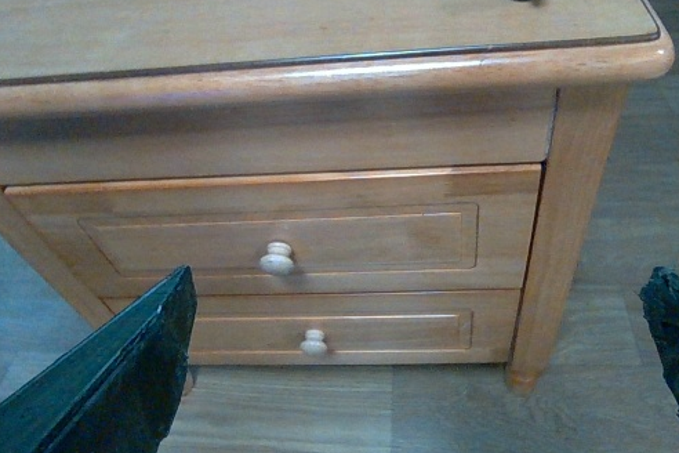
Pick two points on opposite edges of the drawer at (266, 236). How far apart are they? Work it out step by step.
True size ≈ 36.8 cm
Opposite edges: (49, 245), (532, 226)
Apparent size = √((532 - 49)² + (245 - 226)²) = 483 px
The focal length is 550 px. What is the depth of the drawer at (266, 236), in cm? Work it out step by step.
Depth = focal length · true size / apparent size = 550 · 36.8 / 483 = 41.9 cm
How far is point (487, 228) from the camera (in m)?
0.39
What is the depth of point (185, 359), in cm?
9.5
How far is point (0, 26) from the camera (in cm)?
35.7
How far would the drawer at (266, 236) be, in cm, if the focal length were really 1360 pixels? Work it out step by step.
Depth = focal length · true size / apparent size = 1360 · 36.8 / 483 = 103.6 cm
